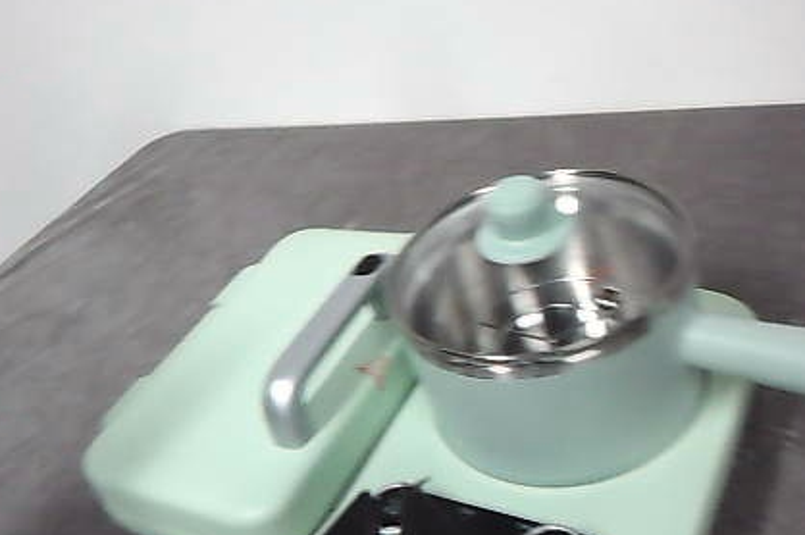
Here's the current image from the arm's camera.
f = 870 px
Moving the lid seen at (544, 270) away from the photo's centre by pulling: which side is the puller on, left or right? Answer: Right.
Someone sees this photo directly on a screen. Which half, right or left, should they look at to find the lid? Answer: Right.
